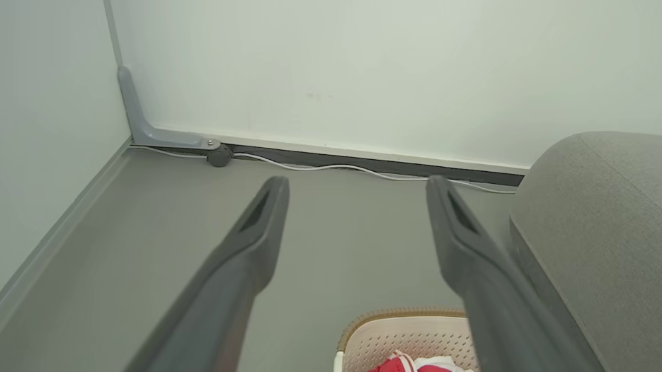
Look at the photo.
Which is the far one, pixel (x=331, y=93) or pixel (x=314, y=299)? Pixel (x=331, y=93)
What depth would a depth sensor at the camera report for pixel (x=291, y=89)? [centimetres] 79.4 centimetres
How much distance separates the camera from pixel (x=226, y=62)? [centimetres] 74.8 centimetres
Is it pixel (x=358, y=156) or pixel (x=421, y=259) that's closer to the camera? Pixel (x=421, y=259)
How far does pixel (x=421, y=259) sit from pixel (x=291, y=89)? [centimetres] 47.9 centimetres
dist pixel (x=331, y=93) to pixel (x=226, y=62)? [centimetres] 24.2 centimetres
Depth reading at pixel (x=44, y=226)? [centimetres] 56.7 centimetres
